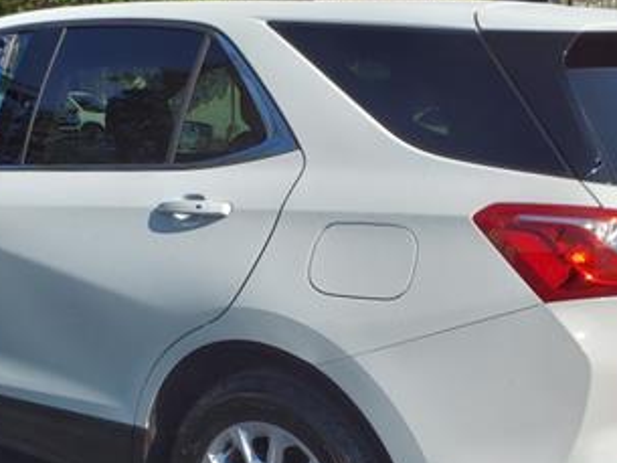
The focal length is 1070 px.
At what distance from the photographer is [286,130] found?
290 cm

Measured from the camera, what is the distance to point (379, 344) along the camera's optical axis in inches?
102

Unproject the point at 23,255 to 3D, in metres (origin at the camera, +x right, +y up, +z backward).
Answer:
(-0.91, -0.08, -3.37)

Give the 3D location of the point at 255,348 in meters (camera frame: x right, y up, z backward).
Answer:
(-0.14, -0.31, -2.83)

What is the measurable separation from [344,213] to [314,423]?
21.4 inches

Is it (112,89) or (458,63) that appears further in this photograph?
(112,89)

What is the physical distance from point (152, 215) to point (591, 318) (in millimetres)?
1284

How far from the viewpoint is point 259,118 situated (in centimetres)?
297

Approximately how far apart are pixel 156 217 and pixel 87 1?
24.1 metres

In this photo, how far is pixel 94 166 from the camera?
3307mm

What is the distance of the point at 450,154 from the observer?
265cm

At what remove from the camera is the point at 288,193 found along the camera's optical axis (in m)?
2.82

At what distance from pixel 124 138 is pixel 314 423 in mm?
1122

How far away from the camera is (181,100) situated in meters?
3.16

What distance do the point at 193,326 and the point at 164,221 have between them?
319 mm

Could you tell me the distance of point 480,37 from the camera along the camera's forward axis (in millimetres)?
2754

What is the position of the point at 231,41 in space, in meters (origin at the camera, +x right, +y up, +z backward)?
(-0.22, 0.55, -3.10)

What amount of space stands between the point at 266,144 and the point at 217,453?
88 centimetres

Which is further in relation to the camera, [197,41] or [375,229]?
[197,41]

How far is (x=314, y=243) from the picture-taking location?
2.73 metres

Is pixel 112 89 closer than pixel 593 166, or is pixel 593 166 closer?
pixel 593 166
